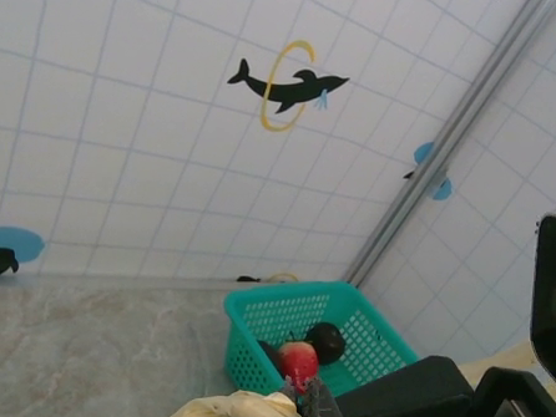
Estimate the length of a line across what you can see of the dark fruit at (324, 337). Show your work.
Physical span ≈ 6.1 cm
Edges: (317, 324), (337, 360)
Span in the image = √((337 − 317)² + (360 − 324)²) = 41 px
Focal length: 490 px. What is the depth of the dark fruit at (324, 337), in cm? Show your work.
Depth = focal length × physical span / span in the image = 490 × 6.1 / 41 = 72.9 cm
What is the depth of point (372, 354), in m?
0.743
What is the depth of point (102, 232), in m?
0.673
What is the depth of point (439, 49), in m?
0.741
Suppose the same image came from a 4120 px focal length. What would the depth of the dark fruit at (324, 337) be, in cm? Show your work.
Depth = focal length × physical span / span in the image = 4120 × 6.1 / 41 = 613.0 cm
